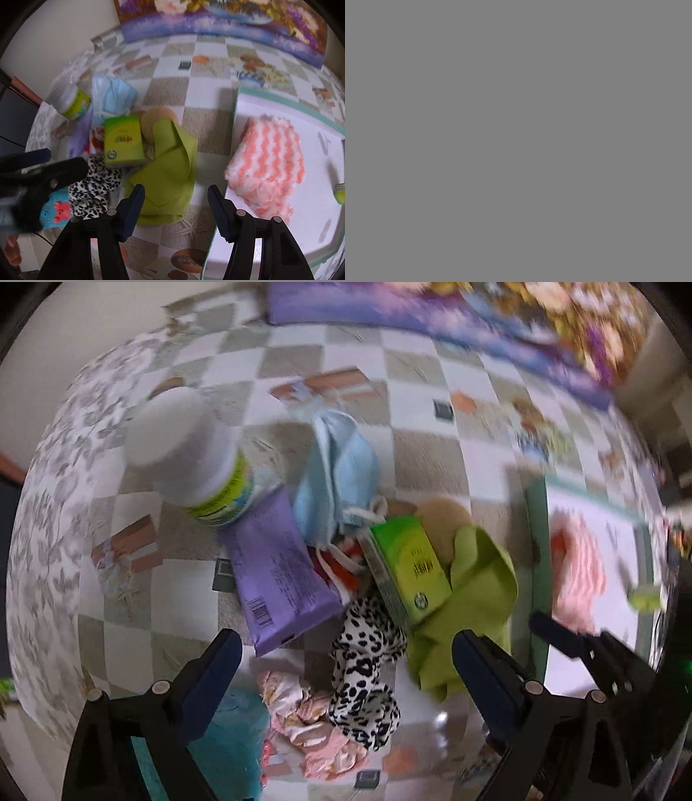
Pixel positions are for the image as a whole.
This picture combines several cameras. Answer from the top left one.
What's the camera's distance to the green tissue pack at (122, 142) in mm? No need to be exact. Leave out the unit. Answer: 145
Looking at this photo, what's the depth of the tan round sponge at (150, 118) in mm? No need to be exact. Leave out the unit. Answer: 165
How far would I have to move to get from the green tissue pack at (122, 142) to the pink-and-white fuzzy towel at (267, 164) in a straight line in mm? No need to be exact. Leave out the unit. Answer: 151
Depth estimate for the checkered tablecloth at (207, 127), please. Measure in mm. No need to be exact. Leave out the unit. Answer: 162
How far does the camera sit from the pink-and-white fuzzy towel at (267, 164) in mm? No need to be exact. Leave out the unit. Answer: 96
